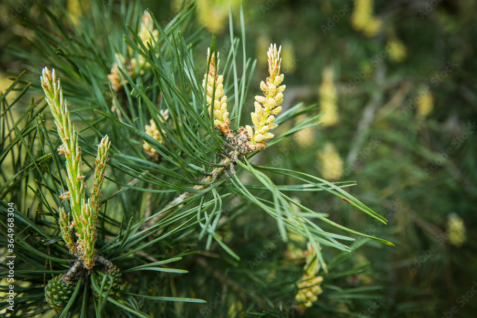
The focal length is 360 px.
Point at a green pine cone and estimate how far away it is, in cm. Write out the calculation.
Location: (59, 291)
Edges: (51, 307), (65, 273)
Size in the image = sqrt((65 - 51)^2 + (307 - 273)^2) = 37 px
True size ≈ 2.3 cm
Depth = focal length * true size / size in the image = 360 * 2.3 / 37 = 22.4 cm
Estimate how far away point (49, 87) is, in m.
0.202
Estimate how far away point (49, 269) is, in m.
0.243
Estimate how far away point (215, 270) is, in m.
0.333
